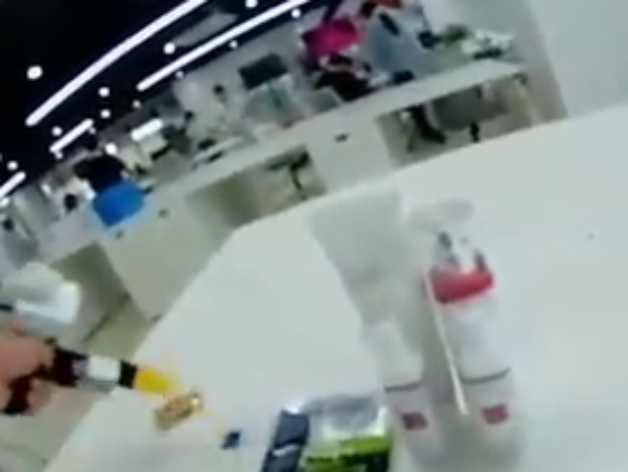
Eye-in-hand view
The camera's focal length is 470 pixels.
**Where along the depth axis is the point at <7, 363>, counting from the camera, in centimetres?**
The distance from the camera to the point at <7, 363> is 34cm.

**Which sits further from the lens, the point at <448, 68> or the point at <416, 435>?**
Between the point at <416, 435> and the point at <448, 68>, the more distant from the lens is the point at <448, 68>.

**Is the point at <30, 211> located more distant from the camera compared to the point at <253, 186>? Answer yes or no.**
Yes.

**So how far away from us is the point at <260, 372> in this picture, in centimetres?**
In this image, the depth of the point at <260, 372> is roughly 52cm.

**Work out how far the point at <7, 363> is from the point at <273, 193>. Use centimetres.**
The distance from the point at <7, 363> to the point at <273, 193> is 350cm.

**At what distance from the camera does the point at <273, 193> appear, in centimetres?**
The point at <273, 193> has a depth from the camera of 382cm.

